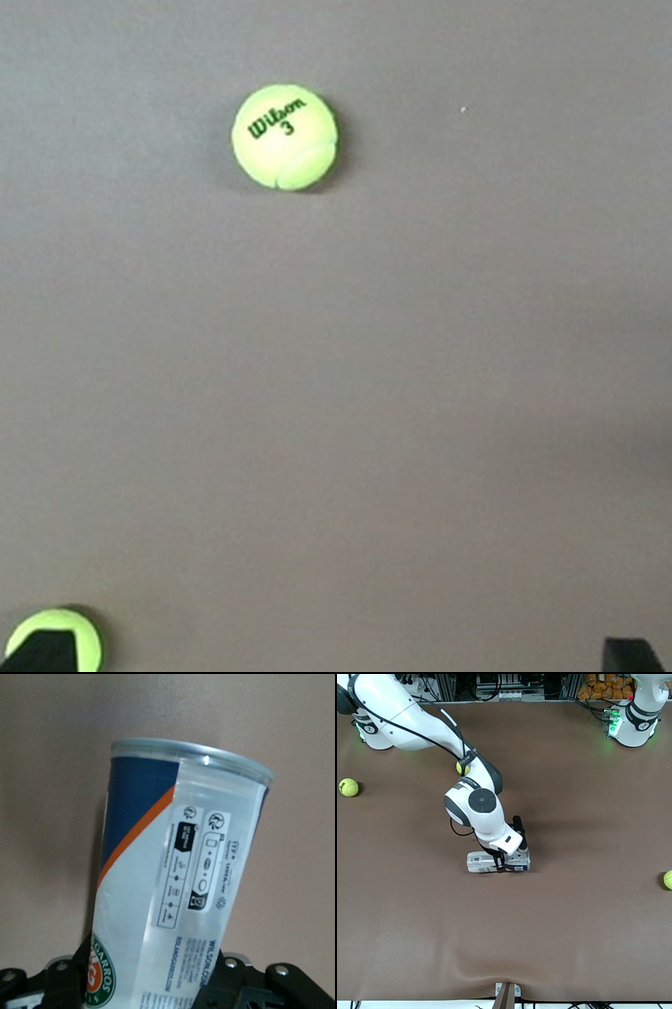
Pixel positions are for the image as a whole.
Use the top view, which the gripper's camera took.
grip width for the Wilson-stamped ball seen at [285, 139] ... 7 cm.
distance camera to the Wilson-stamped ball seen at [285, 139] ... 57 cm.
